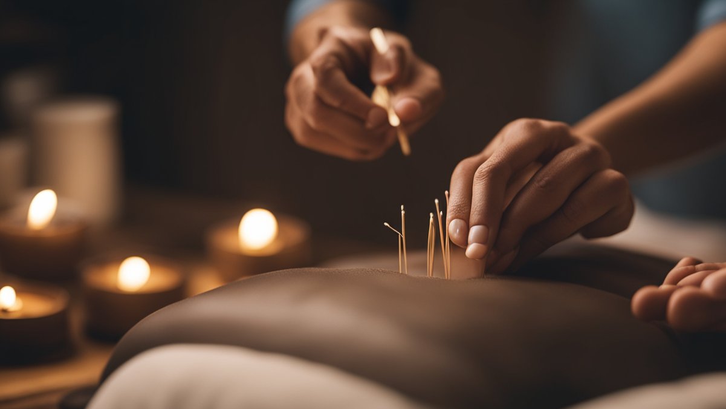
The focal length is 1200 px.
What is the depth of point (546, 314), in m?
0.603
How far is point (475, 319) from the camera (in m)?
0.587
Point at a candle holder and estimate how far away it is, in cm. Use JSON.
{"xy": [262, 256], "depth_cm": 94.0}
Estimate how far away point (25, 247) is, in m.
0.935
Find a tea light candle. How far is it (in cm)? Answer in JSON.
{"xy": [127, 292], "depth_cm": 83.3}
